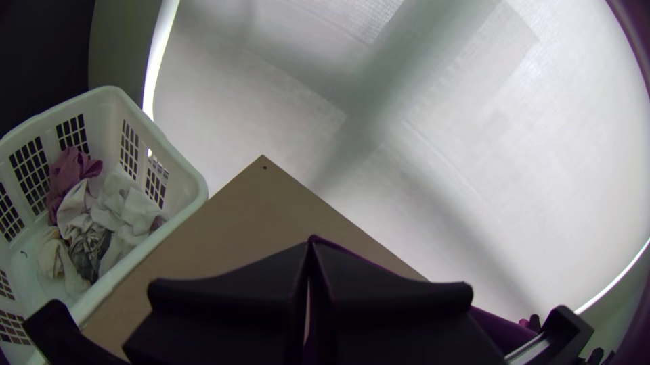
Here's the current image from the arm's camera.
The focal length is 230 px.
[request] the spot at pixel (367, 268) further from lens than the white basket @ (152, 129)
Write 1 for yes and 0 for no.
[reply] 0
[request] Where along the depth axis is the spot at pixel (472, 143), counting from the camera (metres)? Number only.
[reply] 0.328
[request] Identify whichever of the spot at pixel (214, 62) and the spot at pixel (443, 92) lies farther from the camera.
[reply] spot at pixel (214, 62)
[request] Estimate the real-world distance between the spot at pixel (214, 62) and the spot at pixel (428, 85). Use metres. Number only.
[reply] 0.413
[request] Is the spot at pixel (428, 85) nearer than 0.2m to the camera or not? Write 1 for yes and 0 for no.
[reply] 0
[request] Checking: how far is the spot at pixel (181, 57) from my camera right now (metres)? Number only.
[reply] 0.432
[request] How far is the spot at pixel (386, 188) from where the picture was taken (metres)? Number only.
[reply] 0.447
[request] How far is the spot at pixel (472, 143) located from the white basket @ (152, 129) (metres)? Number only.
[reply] 0.566
